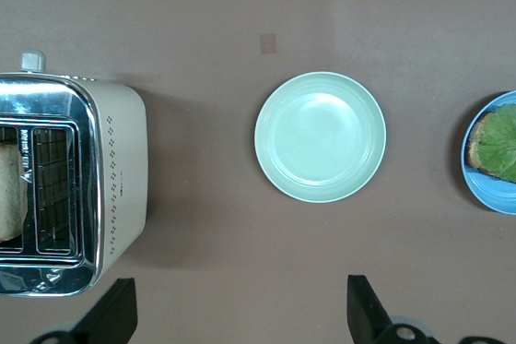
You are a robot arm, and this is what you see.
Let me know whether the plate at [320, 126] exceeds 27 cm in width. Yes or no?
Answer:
No.
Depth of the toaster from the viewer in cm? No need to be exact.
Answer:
37 cm.
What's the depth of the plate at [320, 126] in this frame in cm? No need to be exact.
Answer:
55 cm.
